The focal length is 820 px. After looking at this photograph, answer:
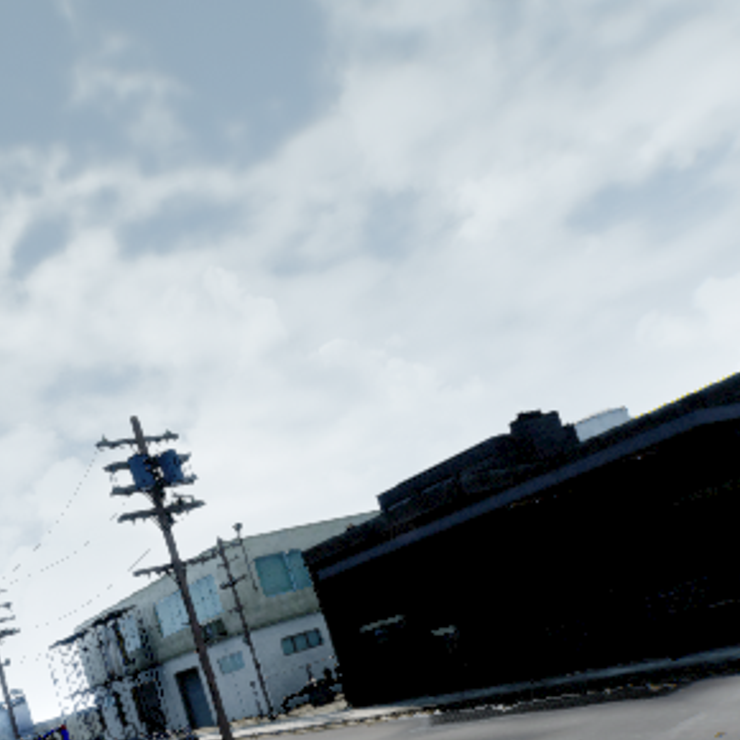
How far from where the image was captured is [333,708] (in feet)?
120

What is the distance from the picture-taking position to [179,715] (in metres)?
49.4

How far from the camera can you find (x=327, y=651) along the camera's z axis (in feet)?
149

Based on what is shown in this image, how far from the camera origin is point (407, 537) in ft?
94.8

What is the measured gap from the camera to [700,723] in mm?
15237

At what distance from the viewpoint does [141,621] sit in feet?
166

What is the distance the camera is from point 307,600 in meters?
45.8

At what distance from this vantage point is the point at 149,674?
52214 mm

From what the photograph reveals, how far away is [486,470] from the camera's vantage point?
32.5m

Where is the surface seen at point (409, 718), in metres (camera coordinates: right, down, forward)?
(1.37, 12.04, 26.91)
